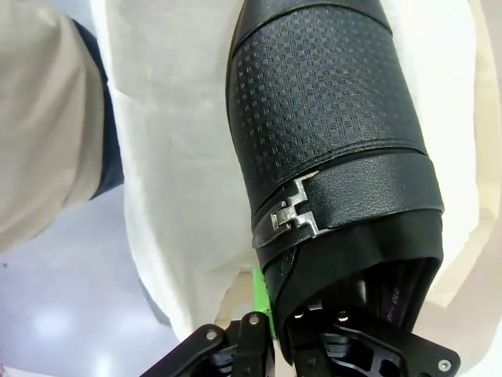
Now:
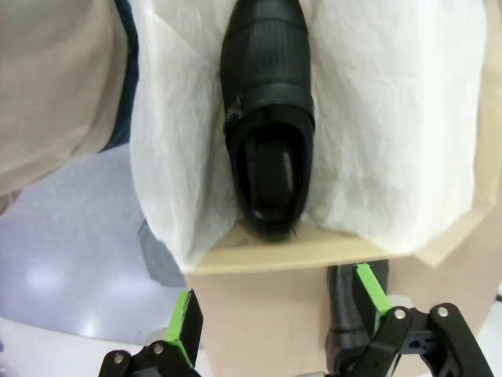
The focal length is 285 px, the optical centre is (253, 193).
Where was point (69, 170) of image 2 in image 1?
[62, 219]
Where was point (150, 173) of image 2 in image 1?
[140, 255]
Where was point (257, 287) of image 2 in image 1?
hidden
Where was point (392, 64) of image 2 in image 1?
hidden
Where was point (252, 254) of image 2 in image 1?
hidden
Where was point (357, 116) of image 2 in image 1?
hidden
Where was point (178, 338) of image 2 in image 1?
on the gripper
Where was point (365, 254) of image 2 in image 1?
hidden
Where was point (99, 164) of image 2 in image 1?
[91, 211]
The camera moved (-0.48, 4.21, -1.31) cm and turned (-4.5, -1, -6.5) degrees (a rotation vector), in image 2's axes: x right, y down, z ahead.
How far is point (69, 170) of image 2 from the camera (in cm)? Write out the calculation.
Same point in image 1: (62, 219)
Lens distortion: too large to triangulate
Depth by eye ≈ 126.2 cm
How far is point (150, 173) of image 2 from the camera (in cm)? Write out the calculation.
Same point in image 1: (140, 255)
Lens distortion: too large to triangulate
Depth by eye ≈ 24.4 cm
